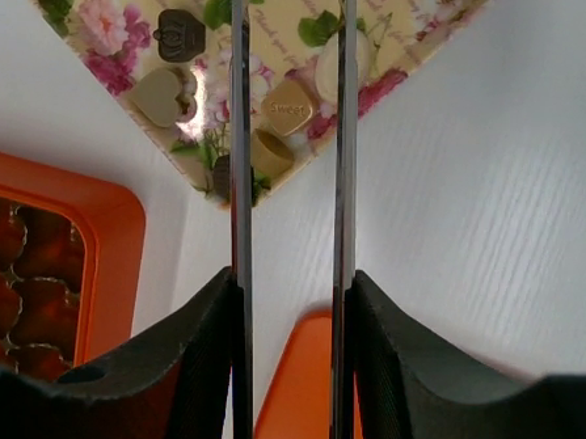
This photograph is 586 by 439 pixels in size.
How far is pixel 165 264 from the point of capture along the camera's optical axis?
31.2 centimetres

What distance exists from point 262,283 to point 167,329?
207mm

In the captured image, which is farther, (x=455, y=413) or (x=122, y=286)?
(x=122, y=286)

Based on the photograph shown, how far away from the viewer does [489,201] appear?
0.265 meters

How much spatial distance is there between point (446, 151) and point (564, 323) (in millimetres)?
114

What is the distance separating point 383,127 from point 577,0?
107mm

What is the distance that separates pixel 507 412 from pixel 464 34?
0.242 metres

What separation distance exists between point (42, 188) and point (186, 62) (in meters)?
0.100

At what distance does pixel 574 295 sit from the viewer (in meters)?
0.269

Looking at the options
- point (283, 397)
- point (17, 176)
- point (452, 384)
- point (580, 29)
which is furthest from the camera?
point (283, 397)

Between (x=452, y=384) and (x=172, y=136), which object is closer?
(x=452, y=384)

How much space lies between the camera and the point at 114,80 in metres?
0.277

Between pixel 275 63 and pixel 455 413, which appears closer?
pixel 455 413

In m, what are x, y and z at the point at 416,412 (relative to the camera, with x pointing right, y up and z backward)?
(0.013, -0.021, -0.055)

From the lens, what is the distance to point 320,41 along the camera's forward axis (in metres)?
0.259

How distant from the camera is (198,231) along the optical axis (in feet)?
0.992

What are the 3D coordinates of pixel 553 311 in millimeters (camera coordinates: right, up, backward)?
(141, -50, -273)

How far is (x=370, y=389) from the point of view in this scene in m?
0.090

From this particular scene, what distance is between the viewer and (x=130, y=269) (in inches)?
11.83

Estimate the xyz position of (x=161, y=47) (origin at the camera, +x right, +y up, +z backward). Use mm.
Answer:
(-66, 87, -260)

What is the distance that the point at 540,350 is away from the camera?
28.0cm

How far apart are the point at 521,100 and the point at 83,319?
0.248 metres

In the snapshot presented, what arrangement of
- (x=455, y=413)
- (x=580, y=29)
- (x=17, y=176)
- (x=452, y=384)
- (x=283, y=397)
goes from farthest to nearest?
1. (x=283, y=397)
2. (x=17, y=176)
3. (x=580, y=29)
4. (x=452, y=384)
5. (x=455, y=413)
